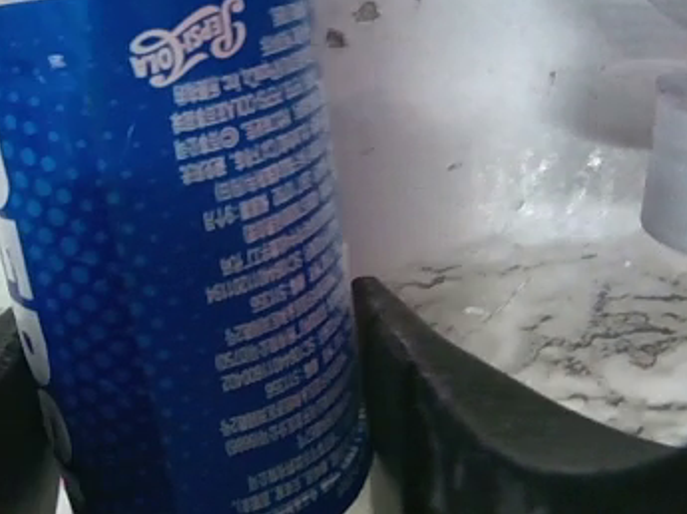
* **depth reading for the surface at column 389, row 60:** 147 mm
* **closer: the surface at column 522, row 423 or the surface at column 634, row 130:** the surface at column 522, row 423
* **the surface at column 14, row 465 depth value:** 102 mm
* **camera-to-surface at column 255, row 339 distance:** 101 mm
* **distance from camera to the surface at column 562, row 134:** 152 mm
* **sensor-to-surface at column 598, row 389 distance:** 173 mm
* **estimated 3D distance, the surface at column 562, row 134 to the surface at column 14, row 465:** 111 mm
